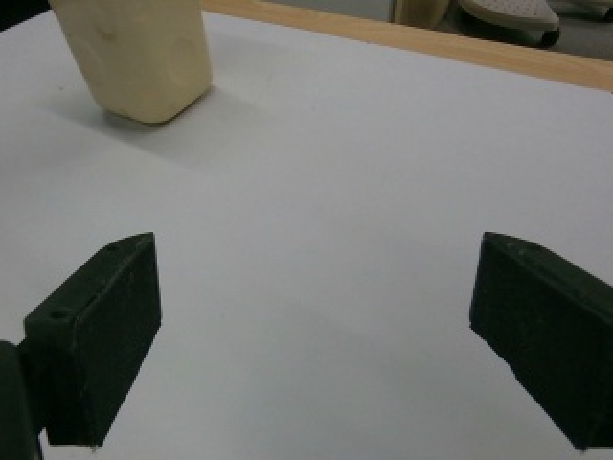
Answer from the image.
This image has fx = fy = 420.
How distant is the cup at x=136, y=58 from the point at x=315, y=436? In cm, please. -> 25.3
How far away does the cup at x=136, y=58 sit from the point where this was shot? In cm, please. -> 27.2
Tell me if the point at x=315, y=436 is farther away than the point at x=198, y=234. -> No
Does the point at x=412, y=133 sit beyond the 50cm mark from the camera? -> No
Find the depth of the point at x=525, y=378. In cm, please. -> 8.6
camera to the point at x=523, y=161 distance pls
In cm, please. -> 27.4
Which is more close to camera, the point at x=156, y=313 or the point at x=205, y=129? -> point at x=156, y=313
